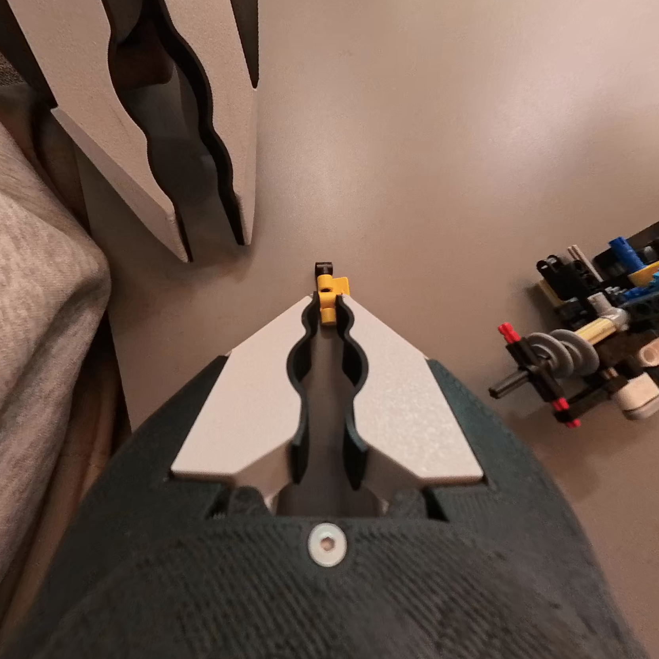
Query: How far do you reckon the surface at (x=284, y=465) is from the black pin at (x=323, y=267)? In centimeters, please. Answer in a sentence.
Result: The distance from the surface at (x=284, y=465) to the black pin at (x=323, y=267) is 10.5 cm.
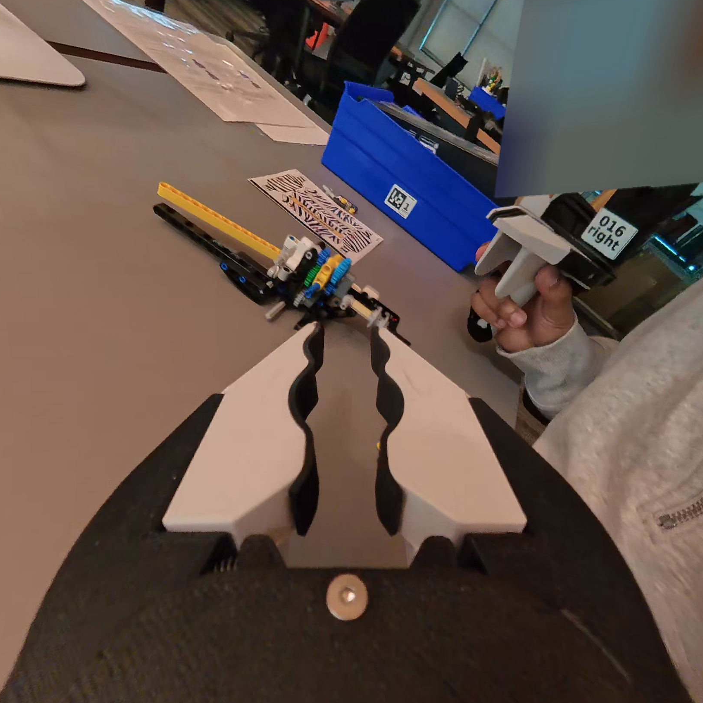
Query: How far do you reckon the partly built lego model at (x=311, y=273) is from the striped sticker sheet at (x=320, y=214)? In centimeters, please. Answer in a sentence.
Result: The distance from the partly built lego model at (x=311, y=273) to the striped sticker sheet at (x=320, y=214) is 19.2 cm.
